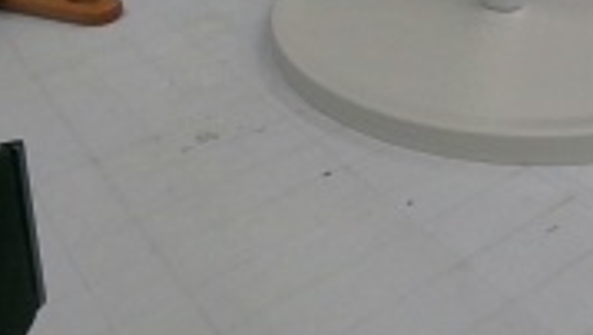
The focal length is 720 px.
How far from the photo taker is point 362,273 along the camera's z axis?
0.693 feet

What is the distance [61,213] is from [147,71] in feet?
0.312

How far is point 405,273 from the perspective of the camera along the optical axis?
0.210m

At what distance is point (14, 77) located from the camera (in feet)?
1.049

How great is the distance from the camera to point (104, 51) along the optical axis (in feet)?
1.101

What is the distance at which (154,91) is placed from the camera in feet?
0.993

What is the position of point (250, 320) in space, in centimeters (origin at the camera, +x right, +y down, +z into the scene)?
(-1.3, 4.2, 20.1)

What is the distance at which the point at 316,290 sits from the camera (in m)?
0.207

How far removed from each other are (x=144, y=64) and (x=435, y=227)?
162 millimetres

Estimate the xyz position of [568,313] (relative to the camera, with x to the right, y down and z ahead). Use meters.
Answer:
(0.073, 0.039, 0.194)

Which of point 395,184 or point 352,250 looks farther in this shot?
point 395,184

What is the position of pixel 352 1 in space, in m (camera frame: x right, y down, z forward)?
(0.026, -0.078, 0.334)

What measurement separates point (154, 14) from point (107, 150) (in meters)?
0.116

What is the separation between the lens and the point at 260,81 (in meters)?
0.303

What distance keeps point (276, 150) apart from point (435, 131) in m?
0.057

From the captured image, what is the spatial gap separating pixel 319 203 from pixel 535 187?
0.071 metres

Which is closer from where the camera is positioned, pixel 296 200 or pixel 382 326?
pixel 382 326

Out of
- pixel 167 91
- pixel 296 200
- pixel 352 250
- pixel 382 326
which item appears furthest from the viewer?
pixel 167 91

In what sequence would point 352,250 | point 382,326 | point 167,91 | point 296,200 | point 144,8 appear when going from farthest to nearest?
point 144,8
point 167,91
point 296,200
point 352,250
point 382,326

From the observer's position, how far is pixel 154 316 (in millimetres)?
204

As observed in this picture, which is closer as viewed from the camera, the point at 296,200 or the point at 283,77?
the point at 296,200

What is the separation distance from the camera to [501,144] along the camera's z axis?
0.244m

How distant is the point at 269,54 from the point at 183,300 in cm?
14.6
